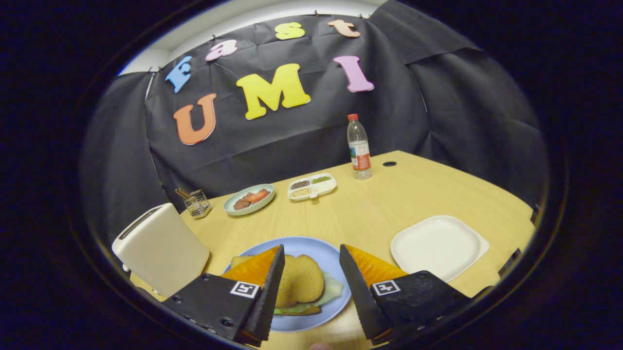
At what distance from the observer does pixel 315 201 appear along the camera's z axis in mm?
450

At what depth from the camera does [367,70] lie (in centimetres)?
67.8

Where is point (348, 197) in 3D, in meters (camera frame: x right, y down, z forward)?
(0.091, 0.062, 0.431)

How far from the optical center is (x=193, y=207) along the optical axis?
47.6 centimetres

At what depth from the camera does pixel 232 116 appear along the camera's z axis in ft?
2.337

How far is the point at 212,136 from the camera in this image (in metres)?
0.719

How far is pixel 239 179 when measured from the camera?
82.0cm

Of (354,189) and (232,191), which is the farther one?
(232,191)

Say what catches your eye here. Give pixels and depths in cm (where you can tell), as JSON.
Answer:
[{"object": "white square tray", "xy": [438, 245], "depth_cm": 16.8}, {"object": "cream toaster", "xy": [163, 248]}, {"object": "small pale dish", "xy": [249, 199], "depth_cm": 54.2}, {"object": "blue plate", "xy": [311, 245], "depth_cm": 24.5}, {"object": "divided snack tray", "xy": [312, 186], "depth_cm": 53.7}, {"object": "water bottle", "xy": [359, 147]}]

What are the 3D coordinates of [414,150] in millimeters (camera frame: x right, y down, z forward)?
(640, -200, 856)

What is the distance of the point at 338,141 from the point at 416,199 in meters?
0.598

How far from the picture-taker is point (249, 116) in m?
0.732

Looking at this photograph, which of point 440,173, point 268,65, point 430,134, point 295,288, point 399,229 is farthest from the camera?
point 430,134

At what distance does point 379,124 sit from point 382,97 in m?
0.200

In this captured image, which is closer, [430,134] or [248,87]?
[248,87]

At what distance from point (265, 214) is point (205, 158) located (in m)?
0.635

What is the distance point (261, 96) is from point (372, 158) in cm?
70.7

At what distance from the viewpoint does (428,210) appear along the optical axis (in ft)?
0.885
